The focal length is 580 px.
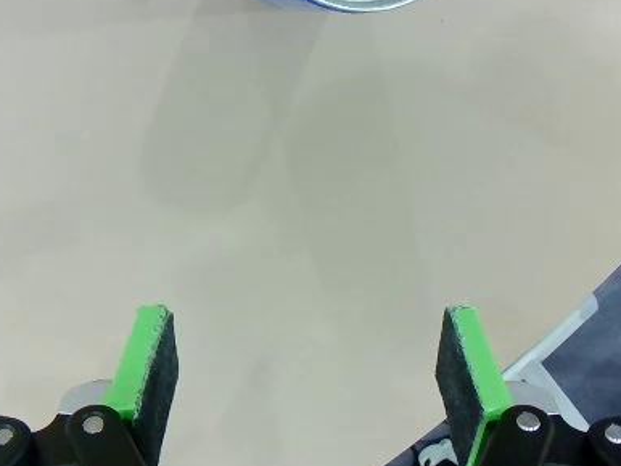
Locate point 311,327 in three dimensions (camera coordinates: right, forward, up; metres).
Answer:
(0.000, 0.300, -0.049)

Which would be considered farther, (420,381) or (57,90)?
(420,381)

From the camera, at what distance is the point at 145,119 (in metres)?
0.248

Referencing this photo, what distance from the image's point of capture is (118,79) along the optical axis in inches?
9.44

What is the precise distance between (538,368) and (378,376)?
4.262 ft

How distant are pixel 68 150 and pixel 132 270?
66mm

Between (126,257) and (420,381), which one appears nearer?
(126,257)

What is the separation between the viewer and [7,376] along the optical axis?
0.943ft

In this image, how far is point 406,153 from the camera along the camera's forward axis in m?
0.272

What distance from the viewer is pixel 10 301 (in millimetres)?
271

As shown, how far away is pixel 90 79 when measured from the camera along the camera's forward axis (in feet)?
0.780

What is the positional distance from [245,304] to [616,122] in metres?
0.222

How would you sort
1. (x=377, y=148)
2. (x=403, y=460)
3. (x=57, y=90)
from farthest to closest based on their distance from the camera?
(x=403, y=460) → (x=377, y=148) → (x=57, y=90)

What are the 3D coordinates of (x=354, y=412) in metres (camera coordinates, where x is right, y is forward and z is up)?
(0.025, 0.326, -0.105)

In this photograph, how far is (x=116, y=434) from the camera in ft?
0.295

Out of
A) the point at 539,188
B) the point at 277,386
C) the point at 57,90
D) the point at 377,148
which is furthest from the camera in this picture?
the point at 277,386

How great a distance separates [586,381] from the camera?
1.498 m

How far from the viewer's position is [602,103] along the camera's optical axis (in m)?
0.277

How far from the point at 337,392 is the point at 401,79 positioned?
174 millimetres

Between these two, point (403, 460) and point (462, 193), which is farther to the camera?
point (403, 460)

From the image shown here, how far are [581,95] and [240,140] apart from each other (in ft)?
0.578

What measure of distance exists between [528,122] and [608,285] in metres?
1.309

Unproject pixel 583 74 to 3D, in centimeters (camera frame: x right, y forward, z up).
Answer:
(14.2, 27.0, 8.0)
